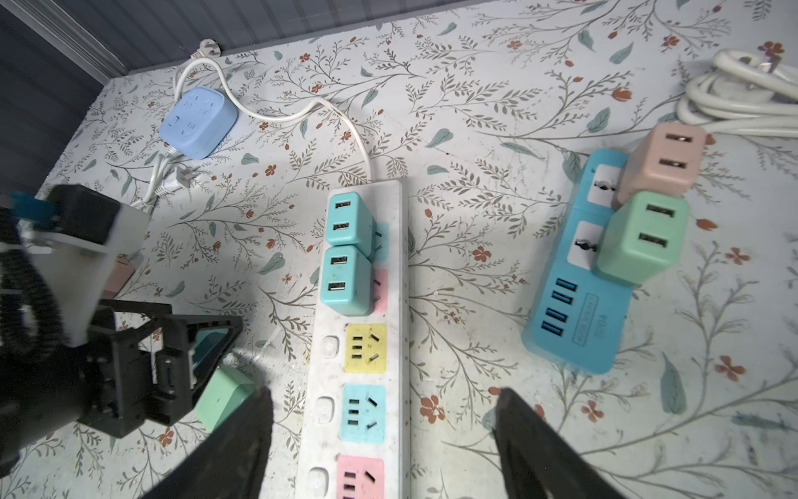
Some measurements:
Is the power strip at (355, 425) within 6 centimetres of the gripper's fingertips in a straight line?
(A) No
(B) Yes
(A)
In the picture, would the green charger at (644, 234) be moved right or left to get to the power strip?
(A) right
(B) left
(B)
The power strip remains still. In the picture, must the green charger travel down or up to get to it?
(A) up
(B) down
(B)
